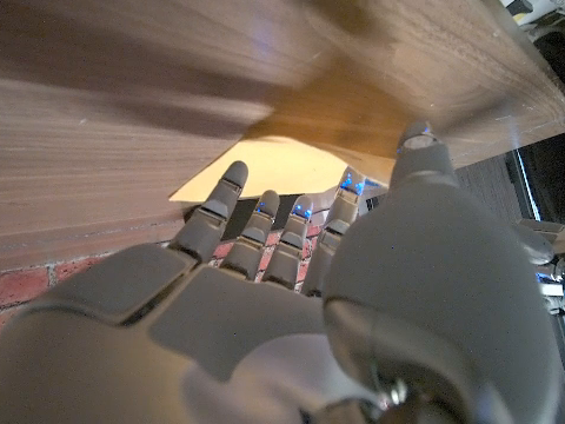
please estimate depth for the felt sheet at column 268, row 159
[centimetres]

26.3 centimetres

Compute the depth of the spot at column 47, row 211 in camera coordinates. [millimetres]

258 millimetres

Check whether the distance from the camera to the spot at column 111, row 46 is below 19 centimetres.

yes

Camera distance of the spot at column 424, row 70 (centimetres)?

16.4 centimetres

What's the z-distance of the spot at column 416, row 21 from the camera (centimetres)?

12.0 centimetres

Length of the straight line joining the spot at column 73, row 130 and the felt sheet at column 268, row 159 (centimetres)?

15.2 centimetres

